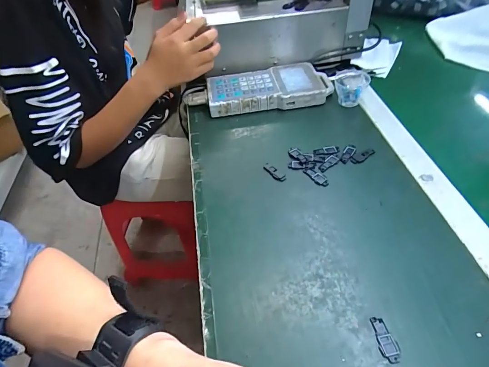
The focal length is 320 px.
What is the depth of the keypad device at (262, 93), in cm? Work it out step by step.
Edges: (207, 100), (332, 83)
True size ≈ 23.3 cm
Apparent size = sqrt((332 - 207)^2 + (100 - 83)^2) = 126 px
Distance from the camera = focal length * true size / apparent size = 320 * 23.3 / 126 = 59.2 cm
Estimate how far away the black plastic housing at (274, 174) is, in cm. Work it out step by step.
Edges: (264, 165), (284, 180)
True size ≈ 3.6 cm
Apparent size = sqrt((284 - 264)^2 + (180 - 165)^2) = 25 px
Distance from the camera = focal length * true size / apparent size = 320 * 3.6 / 25 = 46.1 cm
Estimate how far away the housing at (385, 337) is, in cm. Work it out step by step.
Edges: (372, 317), (397, 363)
True size ≈ 5.0 cm
Apparent size = sqrt((397 - 372)^2 + (363 - 317)^2) = 52 px
Distance from the camera = focal length * true size / apparent size = 320 * 5.0 / 52 = 30.8 cm
